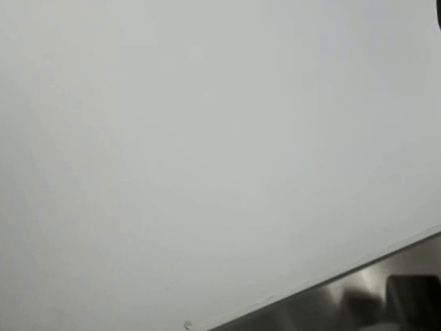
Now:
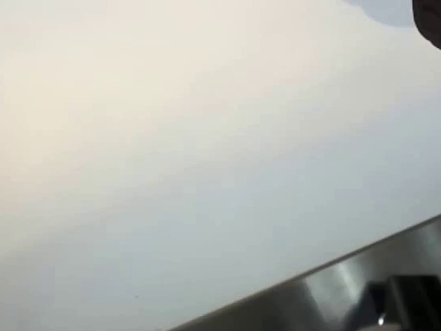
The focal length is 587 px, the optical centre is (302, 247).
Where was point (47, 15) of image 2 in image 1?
[83, 18]
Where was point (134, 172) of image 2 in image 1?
[165, 170]
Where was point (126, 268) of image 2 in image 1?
[158, 261]
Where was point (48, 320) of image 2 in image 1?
[84, 311]
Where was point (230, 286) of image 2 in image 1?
[257, 279]
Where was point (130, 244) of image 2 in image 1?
[161, 239]
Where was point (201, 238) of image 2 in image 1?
[229, 233]
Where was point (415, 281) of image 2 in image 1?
on the gripper
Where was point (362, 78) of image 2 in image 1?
[385, 78]
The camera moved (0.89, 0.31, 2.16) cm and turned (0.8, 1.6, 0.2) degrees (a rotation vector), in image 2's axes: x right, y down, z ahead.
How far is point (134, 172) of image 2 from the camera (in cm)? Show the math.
Same point in image 1: (165, 170)
Lens distortion: small
Corrected for the turn = (165, 170) rotated by (-0.8, -1.6, -0.2) degrees = (148, 178)
Parallax in x = 148 - 134 = 14 px
Pixels from centre = 148 - 302 = -154 px
Depth = (focal length · move right - pixels from centre · move ahead) / parallax = (587 · 0.89 - (-154) · 2.16) / 14 = (522.43 - (-332.64)) / 14 = 855.07 / 14 = 61.1 cm
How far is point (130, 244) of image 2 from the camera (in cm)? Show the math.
Same point in image 1: (161, 239)
Lens distortion: small
Corrected for the turn = (161, 239) rotated by (-0.8, -1.6, -0.2) degrees = (144, 248)
Parallax in x = 144 - 130 = 14 px
Pixels from centre = 144 - 302 = -158 px
Depth = (focal length · move right - pixels from centre · move ahead) / parallax = (587 · 0.89 - (-158) · 2.16) / 14 = (522.43 - (-341.28)) / 14 = 863.71 / 14 = 61.7 cm
